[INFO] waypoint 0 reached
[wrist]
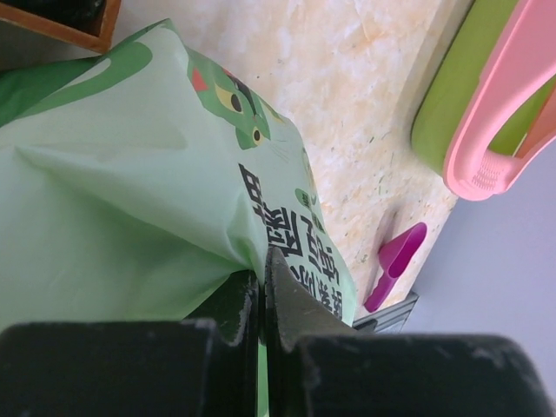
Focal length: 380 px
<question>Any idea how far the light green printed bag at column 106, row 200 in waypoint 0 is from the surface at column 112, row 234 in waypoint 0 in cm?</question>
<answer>Estimated: 1.0 cm.</answer>
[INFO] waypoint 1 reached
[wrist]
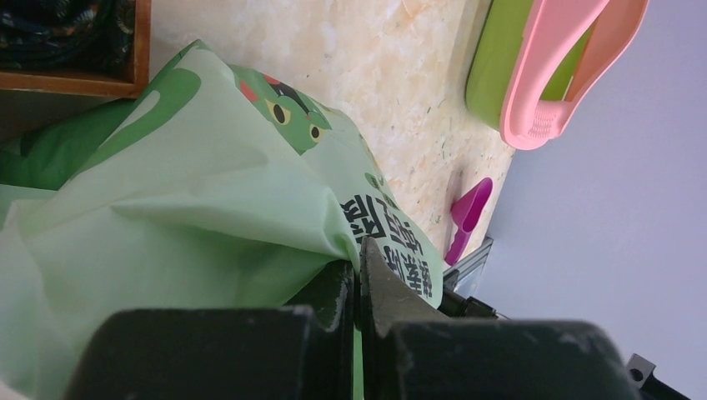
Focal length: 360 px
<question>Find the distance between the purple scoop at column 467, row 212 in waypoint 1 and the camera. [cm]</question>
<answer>The purple scoop at column 467, row 212 in waypoint 1 sits about 62.7 cm away.</answer>
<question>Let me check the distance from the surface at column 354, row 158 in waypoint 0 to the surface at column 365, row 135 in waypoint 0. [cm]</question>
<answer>About 3.2 cm, straight-line.</answer>
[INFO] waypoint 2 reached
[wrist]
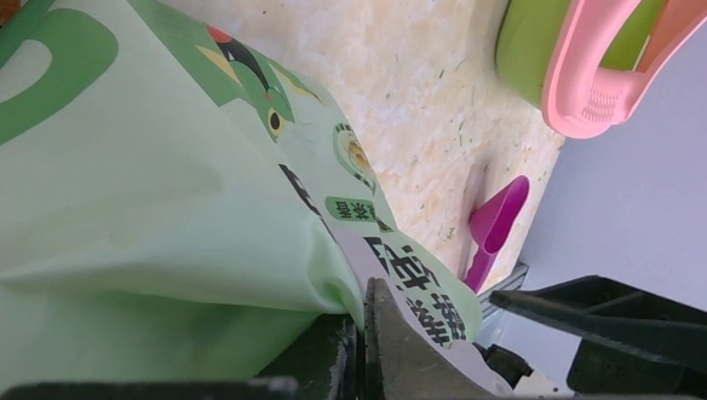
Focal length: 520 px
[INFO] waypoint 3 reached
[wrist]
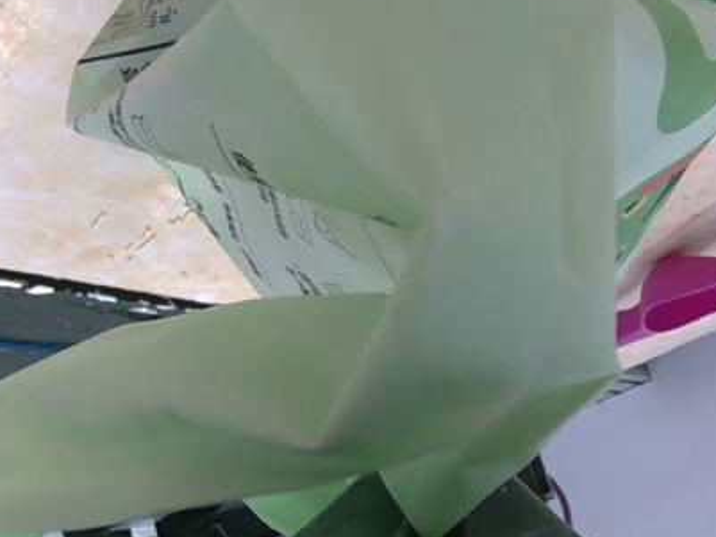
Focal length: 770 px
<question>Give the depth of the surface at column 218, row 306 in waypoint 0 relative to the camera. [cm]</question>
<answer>Somewhere near 8.7 cm.</answer>
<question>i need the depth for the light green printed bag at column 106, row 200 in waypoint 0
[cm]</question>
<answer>It's roughly 10.4 cm from the lens.</answer>
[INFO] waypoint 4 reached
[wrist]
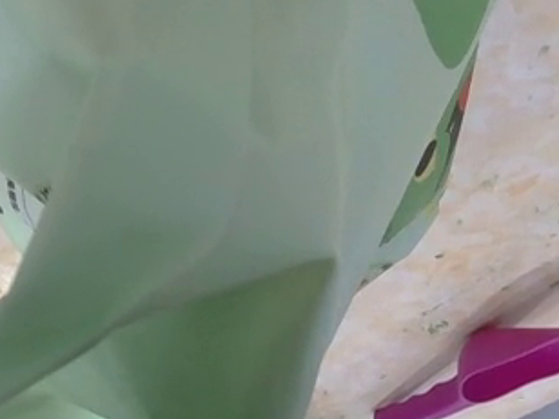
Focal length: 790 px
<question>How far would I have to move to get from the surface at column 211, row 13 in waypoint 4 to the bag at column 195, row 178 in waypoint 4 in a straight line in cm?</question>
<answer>About 1.8 cm.</answer>
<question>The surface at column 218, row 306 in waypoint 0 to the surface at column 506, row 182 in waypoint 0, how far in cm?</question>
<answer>Somewhere around 66.6 cm.</answer>
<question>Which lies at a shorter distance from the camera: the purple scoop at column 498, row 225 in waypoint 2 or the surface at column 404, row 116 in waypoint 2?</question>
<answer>The surface at column 404, row 116 in waypoint 2, by the look of it.</answer>
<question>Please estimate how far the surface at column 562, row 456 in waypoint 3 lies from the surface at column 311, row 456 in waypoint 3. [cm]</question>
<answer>I'd say 94.8 cm.</answer>
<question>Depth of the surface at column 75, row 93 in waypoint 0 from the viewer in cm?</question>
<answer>Looks like 12.1 cm.</answer>
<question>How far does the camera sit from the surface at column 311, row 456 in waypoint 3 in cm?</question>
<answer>Looks like 9.2 cm.</answer>
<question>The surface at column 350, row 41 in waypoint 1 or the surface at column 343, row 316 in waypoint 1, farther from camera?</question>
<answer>The surface at column 350, row 41 in waypoint 1 is the more distant one.</answer>
